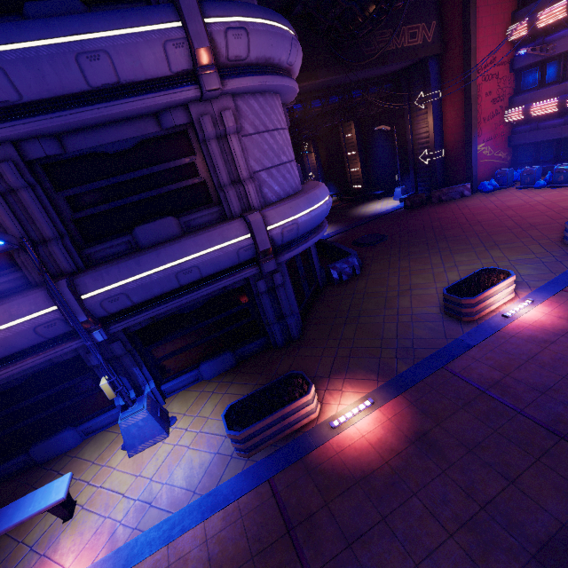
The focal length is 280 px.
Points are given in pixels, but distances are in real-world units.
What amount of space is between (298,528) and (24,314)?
23.3ft

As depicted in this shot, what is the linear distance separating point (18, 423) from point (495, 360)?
12.8 m

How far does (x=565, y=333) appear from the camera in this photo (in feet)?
23.7

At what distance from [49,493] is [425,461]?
794 cm

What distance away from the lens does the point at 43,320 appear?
6.40m

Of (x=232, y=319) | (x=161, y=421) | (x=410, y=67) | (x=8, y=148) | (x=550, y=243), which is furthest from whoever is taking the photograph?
(x=410, y=67)

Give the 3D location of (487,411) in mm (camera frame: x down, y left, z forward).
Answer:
(2670, -4270, 5953)

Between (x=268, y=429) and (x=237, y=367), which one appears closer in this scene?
(x=268, y=429)

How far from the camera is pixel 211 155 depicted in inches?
302

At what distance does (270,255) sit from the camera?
825cm

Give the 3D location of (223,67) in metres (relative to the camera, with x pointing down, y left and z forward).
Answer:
(-5.25, 1.48, 6.90)

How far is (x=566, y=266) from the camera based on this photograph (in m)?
9.69

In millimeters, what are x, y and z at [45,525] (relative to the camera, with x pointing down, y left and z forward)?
(5405, 5326, 6348)

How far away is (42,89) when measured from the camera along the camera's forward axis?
5.57m

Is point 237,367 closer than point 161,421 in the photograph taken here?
No

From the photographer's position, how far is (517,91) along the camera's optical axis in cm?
1955

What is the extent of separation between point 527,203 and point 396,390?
15.7 meters

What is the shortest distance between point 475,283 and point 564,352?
2.69m

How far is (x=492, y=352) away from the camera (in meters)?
7.29

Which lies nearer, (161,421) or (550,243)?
(161,421)

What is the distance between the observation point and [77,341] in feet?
23.3

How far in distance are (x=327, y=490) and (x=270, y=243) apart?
581 cm

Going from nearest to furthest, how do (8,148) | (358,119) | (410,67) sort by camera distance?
(8,148) < (410,67) < (358,119)
